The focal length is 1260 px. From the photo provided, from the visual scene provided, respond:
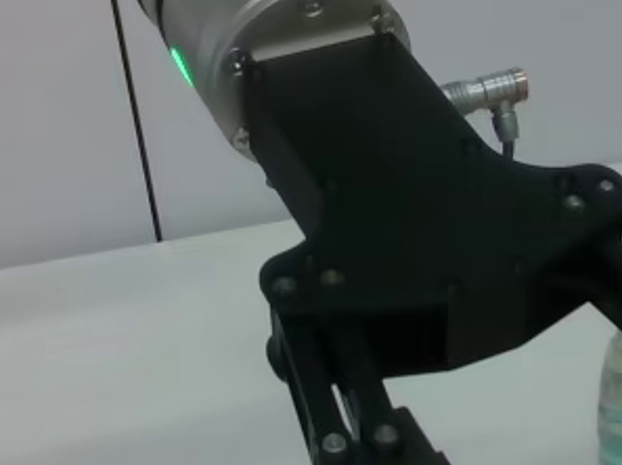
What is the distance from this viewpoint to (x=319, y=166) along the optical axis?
303 mm

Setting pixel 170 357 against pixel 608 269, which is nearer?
pixel 608 269

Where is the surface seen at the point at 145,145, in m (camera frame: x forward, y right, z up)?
(0.851, -0.106, 0.056)

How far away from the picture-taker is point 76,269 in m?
0.829

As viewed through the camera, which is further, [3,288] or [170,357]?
[3,288]

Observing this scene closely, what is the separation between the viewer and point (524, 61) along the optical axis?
893 millimetres

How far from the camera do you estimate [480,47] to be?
88.3 centimetres

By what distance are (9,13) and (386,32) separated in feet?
1.707

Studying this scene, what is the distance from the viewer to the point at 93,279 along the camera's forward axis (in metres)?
0.806

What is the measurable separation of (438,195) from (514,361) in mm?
366

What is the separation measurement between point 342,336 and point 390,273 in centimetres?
1.8

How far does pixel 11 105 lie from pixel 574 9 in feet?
1.251

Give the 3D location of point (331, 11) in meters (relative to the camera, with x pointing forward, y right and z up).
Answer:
(0.332, 0.006, 0.056)

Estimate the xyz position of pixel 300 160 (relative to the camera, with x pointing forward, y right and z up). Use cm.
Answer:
(30.4, -0.2, 1.7)

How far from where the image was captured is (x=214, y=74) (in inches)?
13.22

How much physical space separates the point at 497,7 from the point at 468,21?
0.023 meters

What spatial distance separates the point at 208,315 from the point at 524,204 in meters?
0.463

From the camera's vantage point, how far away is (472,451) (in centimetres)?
56.3

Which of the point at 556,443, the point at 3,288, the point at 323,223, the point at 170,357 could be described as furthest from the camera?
the point at 3,288

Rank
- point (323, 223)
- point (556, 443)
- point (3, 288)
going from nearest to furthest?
point (323, 223) < point (556, 443) < point (3, 288)

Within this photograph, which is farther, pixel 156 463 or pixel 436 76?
pixel 436 76

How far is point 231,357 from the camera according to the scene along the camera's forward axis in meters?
0.682

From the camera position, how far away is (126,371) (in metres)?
0.679
